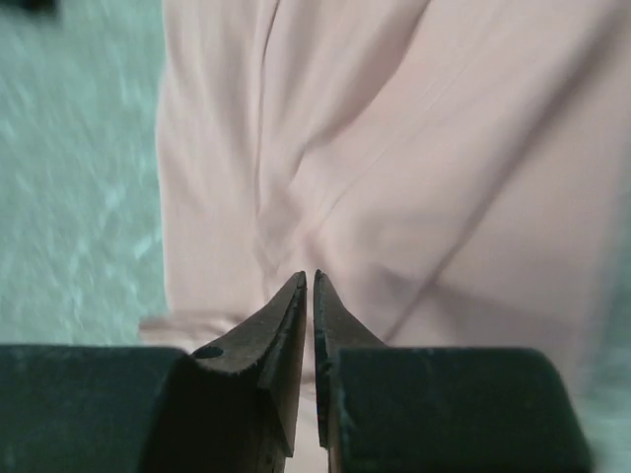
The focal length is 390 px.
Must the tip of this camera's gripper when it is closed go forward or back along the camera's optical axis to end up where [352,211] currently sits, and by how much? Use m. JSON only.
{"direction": "forward", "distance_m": 0.031}

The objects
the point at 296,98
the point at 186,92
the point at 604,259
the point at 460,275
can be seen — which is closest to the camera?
the point at 604,259

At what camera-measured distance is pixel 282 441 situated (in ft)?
0.23

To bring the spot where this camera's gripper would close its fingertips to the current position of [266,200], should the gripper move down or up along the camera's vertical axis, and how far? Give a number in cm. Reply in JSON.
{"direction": "up", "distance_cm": 3.6}

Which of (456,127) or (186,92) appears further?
(186,92)

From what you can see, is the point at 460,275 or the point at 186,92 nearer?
the point at 460,275

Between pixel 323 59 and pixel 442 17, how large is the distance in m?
0.05

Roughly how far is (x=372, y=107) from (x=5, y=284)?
450 millimetres

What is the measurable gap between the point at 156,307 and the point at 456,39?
0.25m

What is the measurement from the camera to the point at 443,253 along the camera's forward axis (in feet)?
0.53

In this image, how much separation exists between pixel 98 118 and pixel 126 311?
0.14 meters

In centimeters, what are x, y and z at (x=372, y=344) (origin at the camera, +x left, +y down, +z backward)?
(-1.0, 2.3, -8.0)

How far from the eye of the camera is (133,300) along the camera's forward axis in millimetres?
286

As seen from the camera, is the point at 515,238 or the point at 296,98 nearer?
the point at 515,238

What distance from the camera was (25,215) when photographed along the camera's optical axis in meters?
0.36

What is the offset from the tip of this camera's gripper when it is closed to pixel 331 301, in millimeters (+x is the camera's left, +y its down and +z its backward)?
(-8, 1, 37)

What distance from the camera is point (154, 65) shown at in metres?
0.23

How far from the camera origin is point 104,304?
0.31 m

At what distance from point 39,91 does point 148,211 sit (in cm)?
15.8

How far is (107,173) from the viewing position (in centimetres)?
27.8

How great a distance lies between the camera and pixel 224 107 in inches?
8.30

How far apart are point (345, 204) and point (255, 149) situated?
0.196 ft

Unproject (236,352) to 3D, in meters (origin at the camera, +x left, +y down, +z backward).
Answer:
(0.017, 0.023, -0.075)

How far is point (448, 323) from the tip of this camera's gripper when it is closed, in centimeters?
6.3

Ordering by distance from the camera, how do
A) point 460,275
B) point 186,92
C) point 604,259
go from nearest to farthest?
point 604,259, point 460,275, point 186,92

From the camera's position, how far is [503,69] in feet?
0.46

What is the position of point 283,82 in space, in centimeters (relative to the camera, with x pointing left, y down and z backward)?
(1.9, -7.4, -18.8)
